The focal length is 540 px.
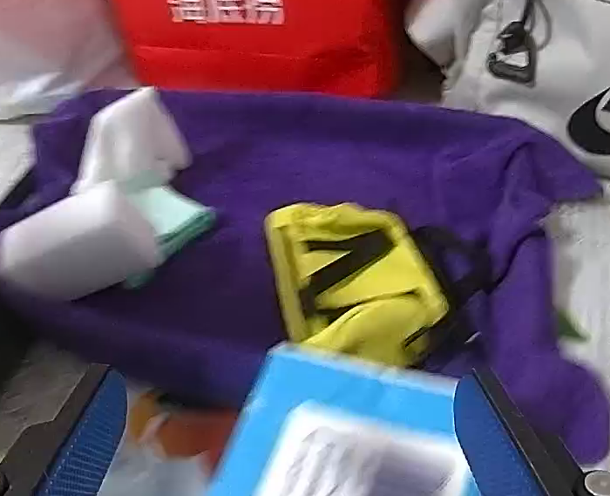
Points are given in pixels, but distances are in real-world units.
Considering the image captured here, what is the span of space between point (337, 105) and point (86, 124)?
197mm

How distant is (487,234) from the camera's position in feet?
0.946

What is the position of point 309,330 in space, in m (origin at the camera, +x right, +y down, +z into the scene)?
(0.002, 0.038, 0.247)

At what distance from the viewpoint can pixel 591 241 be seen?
0.302 m

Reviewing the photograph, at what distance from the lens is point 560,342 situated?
0.258 metres

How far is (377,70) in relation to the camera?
37.5 cm

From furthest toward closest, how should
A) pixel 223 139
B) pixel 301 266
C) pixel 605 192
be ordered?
pixel 223 139
pixel 605 192
pixel 301 266

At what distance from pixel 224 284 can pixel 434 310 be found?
4.69 inches

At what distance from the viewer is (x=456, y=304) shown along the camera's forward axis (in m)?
0.258

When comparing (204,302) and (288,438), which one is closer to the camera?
(288,438)

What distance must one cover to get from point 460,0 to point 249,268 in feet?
0.735

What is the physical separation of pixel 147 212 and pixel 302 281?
0.382 feet

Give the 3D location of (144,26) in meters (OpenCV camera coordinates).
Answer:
(-0.135, -0.187, 0.413)

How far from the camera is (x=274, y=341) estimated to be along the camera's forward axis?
26.7cm

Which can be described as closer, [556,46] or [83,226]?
[83,226]

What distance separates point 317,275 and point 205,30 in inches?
9.24

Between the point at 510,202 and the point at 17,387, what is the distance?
293mm

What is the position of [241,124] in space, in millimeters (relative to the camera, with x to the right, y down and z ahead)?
(-46, -90, 384)

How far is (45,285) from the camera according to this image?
267 mm

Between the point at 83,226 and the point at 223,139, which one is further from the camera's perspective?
the point at 223,139

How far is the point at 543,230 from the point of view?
25.7 centimetres

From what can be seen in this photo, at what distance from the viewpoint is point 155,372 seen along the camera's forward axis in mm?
246

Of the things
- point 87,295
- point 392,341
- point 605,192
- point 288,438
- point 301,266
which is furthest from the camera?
point 605,192
